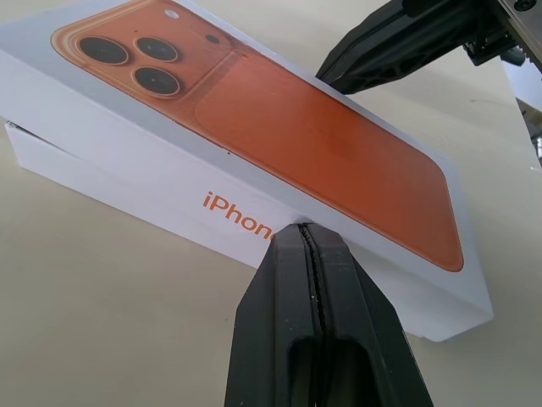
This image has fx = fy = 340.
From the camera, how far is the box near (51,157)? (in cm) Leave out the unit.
11.4
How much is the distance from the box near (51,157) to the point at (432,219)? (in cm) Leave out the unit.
14.2
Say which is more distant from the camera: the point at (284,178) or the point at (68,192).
point at (68,192)
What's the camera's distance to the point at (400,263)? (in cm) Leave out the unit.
10.4
